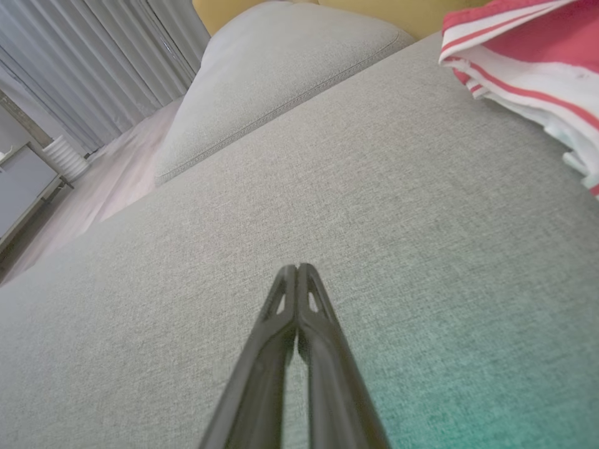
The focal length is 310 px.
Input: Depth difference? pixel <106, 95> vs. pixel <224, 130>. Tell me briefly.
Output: About 107.2 inches further away.
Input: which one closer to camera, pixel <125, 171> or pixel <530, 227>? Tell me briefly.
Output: Closer: pixel <530, 227>
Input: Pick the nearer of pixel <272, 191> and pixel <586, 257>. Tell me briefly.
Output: Pixel <586, 257> sits closer.
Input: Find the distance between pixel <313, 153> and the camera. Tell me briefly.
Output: 9.7 inches or so.
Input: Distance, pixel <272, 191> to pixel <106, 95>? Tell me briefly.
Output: The distance is about 153.7 inches.
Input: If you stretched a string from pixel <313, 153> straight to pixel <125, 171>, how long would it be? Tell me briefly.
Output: My estimate is 93.3 inches.
